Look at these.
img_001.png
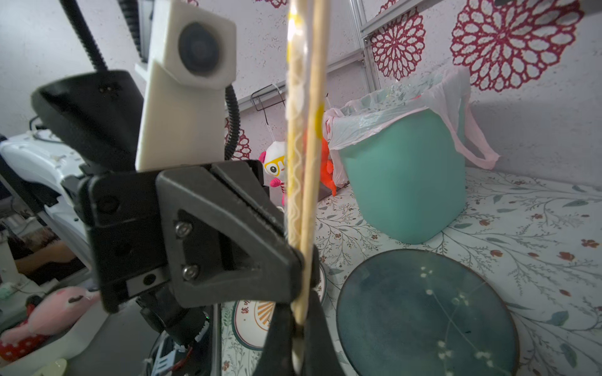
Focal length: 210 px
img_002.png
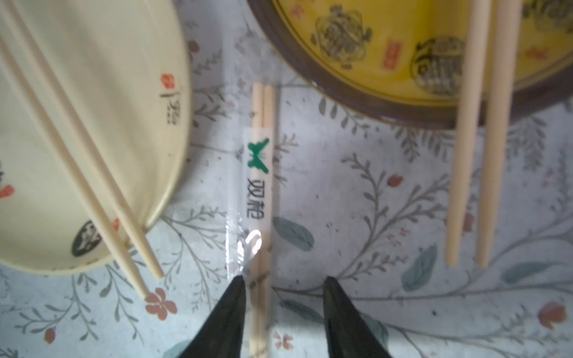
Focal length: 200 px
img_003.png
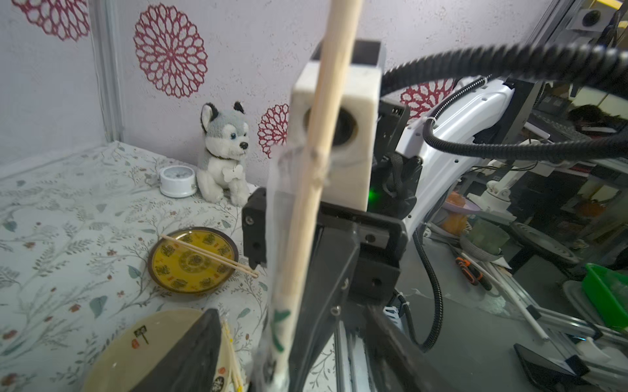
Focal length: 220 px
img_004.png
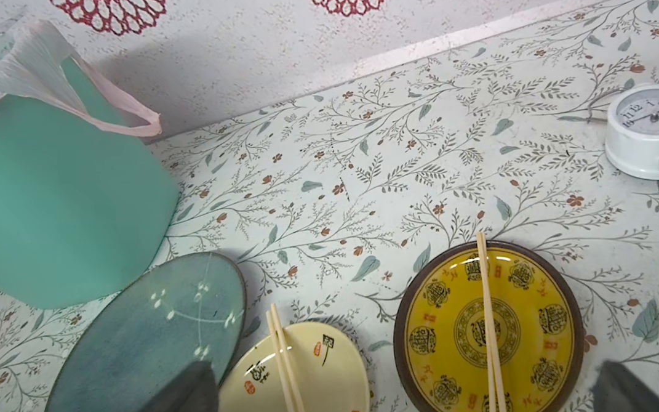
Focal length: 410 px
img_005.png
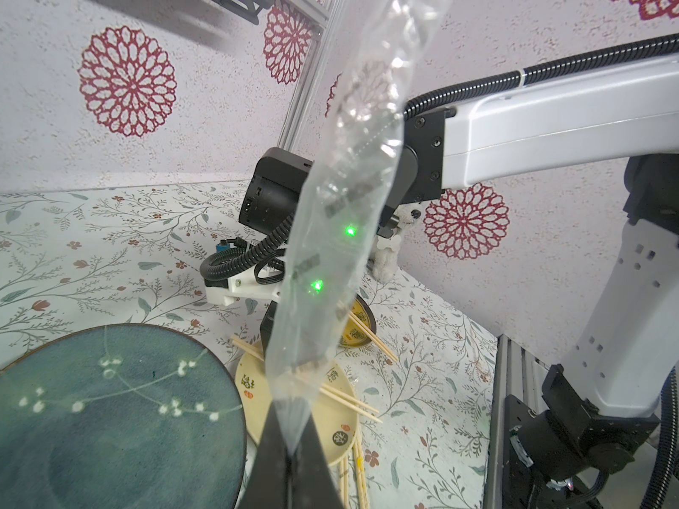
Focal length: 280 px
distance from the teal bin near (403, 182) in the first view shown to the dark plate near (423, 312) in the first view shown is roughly 18.4 cm
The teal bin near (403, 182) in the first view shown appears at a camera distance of 35.9 cm.
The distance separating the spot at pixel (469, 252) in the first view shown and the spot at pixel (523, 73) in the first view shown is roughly 36.4 cm.
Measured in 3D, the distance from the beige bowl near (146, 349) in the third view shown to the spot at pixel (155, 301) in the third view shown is 7.4 cm.
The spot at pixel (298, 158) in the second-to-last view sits 61.4 cm from the camera.
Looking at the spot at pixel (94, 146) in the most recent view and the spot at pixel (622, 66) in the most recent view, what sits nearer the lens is the spot at pixel (622, 66) in the most recent view.
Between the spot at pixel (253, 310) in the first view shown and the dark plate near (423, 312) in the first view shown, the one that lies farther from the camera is the spot at pixel (253, 310) in the first view shown.
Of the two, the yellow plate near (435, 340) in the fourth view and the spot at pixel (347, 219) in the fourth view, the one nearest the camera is the yellow plate near (435, 340) in the fourth view.
